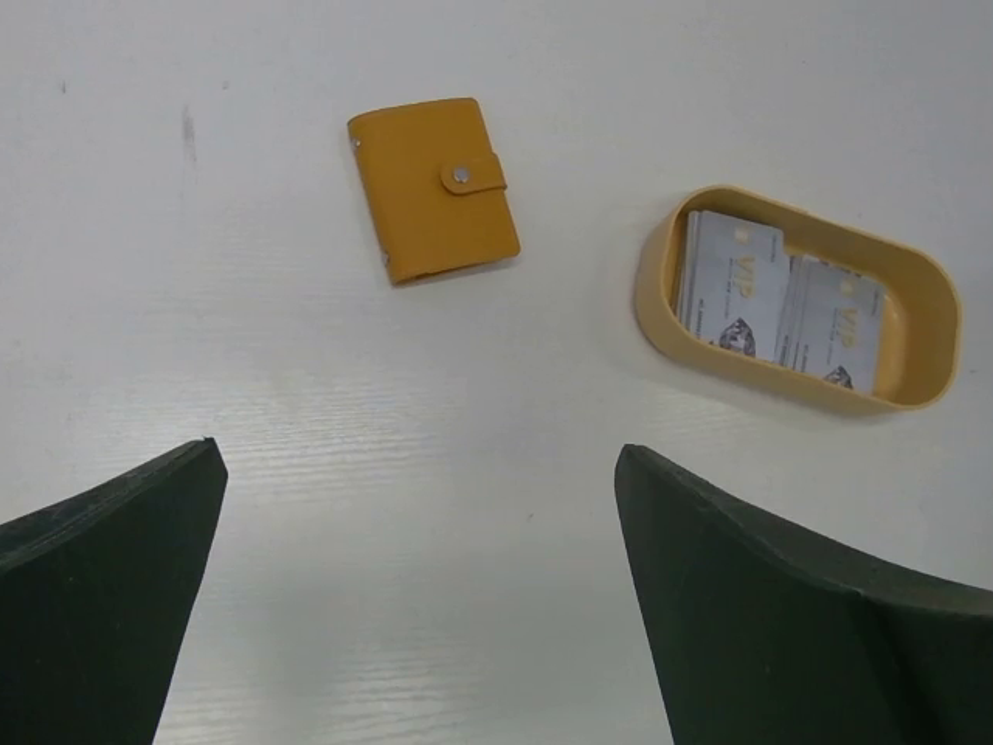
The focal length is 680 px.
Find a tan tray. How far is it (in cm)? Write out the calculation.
Position in the image: (923, 309)
Endpoints: (772, 390), (829, 222)
Size in the image = √((829 - 772)² + (390 - 222)²) = 177 px
Real size ≈ 10.9 cm
Distance = focal length × real size / size in the image = 680 × 10.9 / 177 = 41.9 cm
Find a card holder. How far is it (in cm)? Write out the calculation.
Position in the image: (430, 166)
Endpoints: (414, 104), (455, 268)
Size in the image = √((455 - 414)² + (268 - 104)²) = 169 px
Real size ≈ 10.3 cm
Distance = focal length × real size / size in the image = 680 × 10.3 / 169 = 41.4 cm
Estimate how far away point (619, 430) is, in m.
0.40
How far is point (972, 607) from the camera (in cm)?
6.1
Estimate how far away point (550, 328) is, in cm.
40.3
